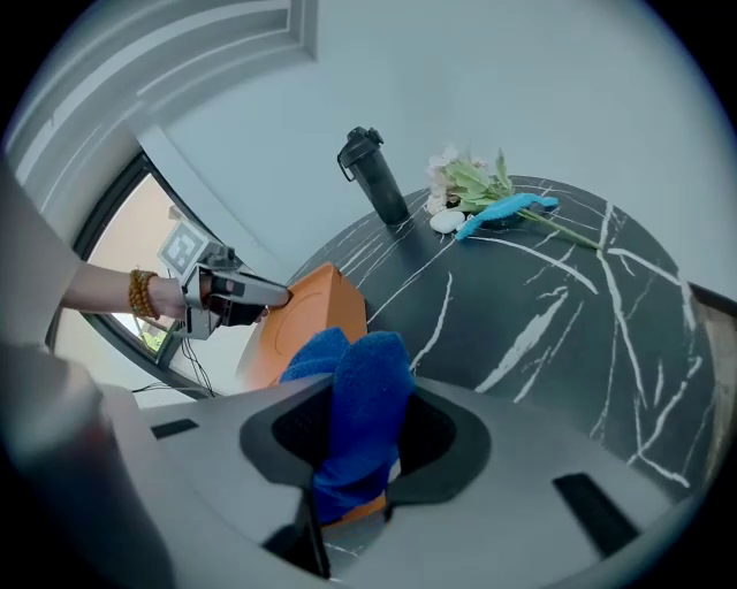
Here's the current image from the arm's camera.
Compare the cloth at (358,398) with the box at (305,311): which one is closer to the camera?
The nearer one is the cloth.

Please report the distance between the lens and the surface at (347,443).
Estimated at 76 mm.

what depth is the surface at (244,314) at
That's 242 mm.

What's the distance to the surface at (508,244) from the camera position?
The depth is 182 mm.

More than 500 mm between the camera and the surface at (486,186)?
no

